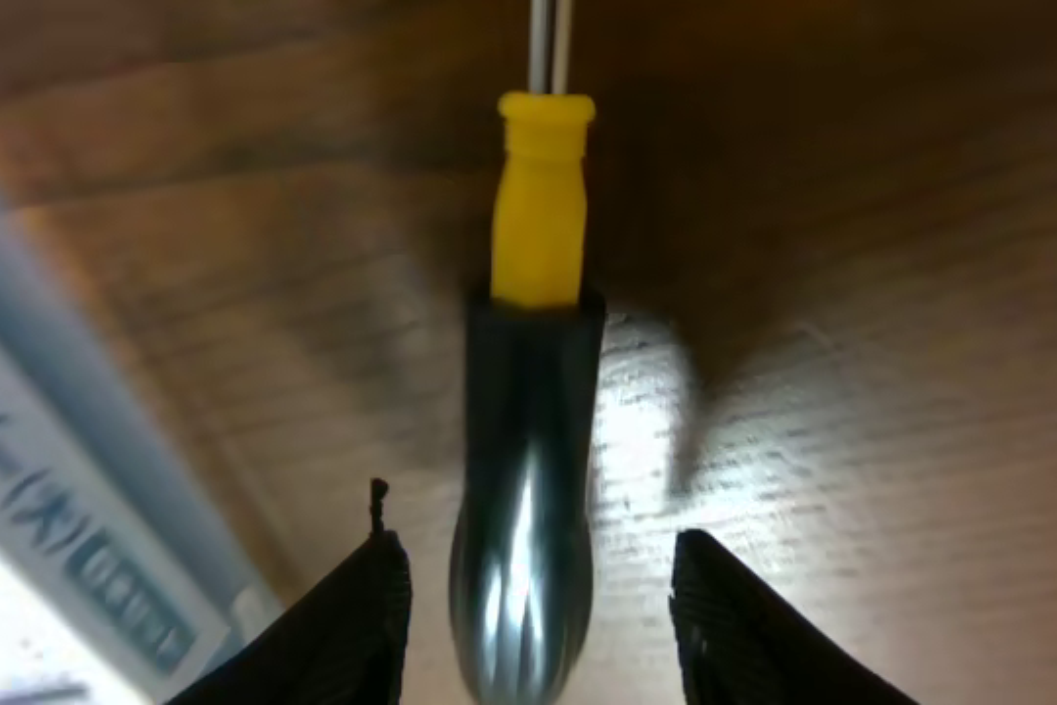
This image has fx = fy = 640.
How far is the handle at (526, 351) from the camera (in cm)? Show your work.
Actual span ≈ 1.6 cm
Endpoints: (467, 349), (598, 355)
Span in the image = √((598 - 467)² + (355 - 349)²) = 131 px
Distance = focal length · actual span / span in the image = 640 · 1.6 / 131 = 7.8 cm
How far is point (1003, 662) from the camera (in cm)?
10.9
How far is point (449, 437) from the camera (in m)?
0.10
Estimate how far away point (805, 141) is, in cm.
7.6
